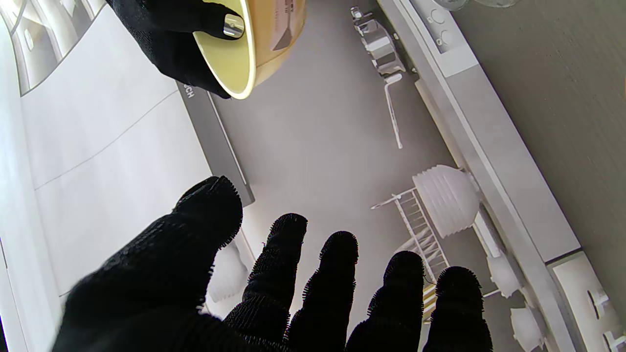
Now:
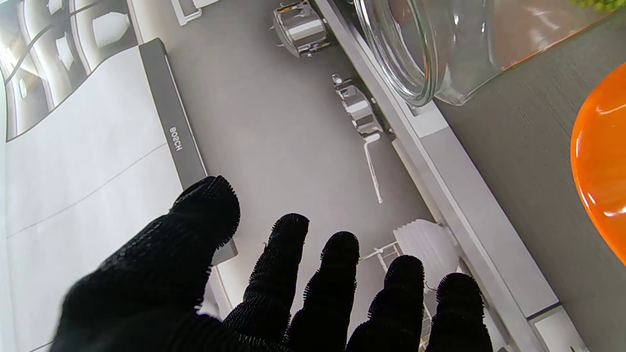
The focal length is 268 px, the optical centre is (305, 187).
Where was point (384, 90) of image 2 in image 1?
[407, 22]
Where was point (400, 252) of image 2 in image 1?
[418, 199]
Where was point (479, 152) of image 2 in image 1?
[511, 90]
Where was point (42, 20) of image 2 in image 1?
out of view
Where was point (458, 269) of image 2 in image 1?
[478, 215]
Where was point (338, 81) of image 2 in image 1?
[357, 15]
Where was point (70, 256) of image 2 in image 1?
[95, 206]
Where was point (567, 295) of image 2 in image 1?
[589, 241]
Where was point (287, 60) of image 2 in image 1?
out of view
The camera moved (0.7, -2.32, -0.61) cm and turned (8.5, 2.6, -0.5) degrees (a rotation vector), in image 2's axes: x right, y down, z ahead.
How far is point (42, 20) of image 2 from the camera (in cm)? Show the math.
In image 1: out of view, so can't triangulate
Depth ≈ 64.1 cm
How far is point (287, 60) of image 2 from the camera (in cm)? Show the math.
In image 1: out of view, so can't triangulate
Depth ≈ 54.4 cm
